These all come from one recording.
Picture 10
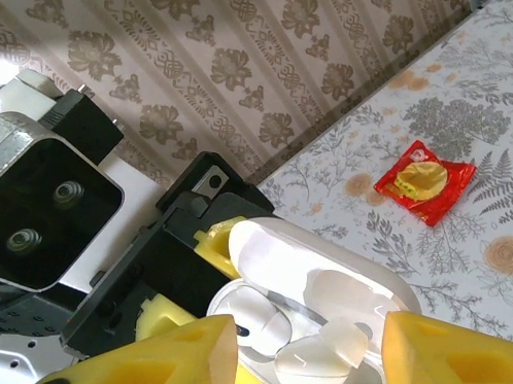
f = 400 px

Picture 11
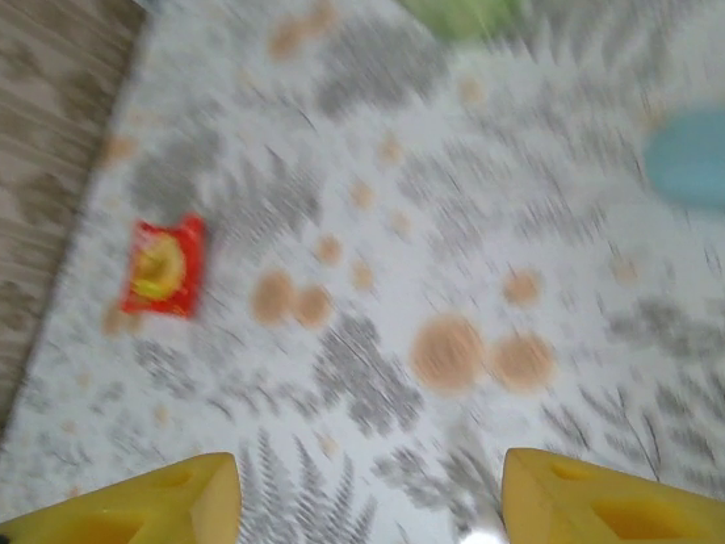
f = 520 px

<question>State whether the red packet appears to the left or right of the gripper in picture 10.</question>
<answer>Right</answer>
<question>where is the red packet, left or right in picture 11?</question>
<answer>Left</answer>
